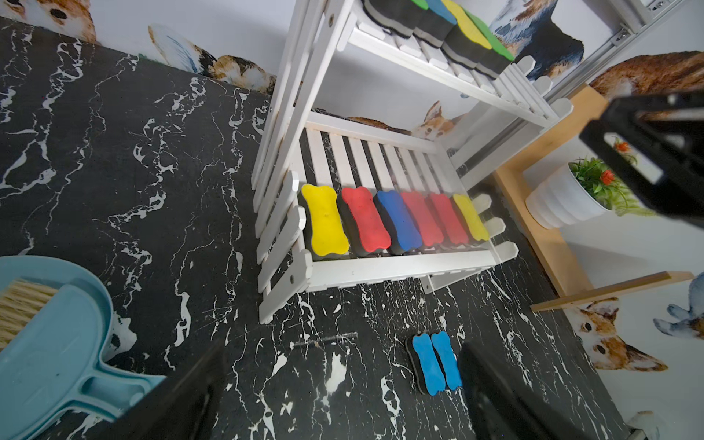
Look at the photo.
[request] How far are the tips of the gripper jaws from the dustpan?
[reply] About 26.3 centimetres.
